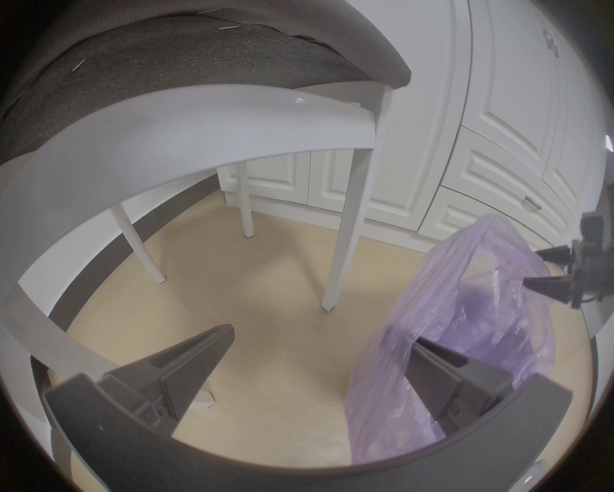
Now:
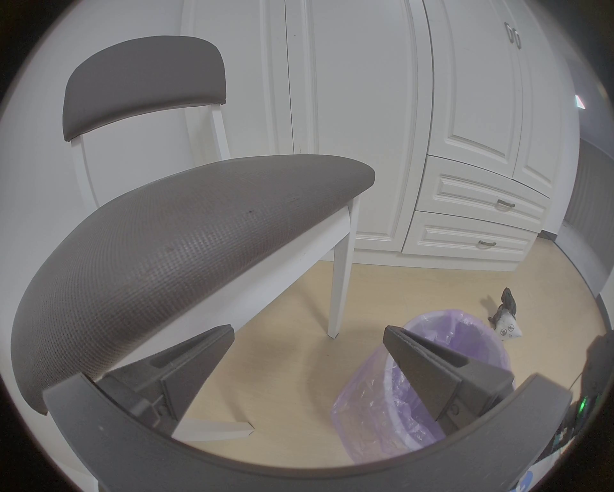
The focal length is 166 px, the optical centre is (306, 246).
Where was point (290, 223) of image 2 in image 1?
moved
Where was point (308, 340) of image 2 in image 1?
[299, 308]
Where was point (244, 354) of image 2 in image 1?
[222, 313]
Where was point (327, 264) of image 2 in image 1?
[333, 233]
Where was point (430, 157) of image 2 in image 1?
[463, 128]
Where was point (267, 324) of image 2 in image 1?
[255, 284]
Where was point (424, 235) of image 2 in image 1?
[445, 217]
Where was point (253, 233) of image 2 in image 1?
moved
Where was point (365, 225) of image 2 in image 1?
[382, 193]
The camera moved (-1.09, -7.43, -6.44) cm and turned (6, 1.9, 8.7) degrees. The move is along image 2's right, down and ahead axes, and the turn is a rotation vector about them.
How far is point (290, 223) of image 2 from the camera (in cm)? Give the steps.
Same point in image 1: it moved, so can't triangulate
Depth by eye ≈ 8.8 cm
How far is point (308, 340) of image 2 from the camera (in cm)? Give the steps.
Same point in image 1: (299, 308)
Lens distortion: too large to triangulate
Depth by eye ≈ 43.1 cm
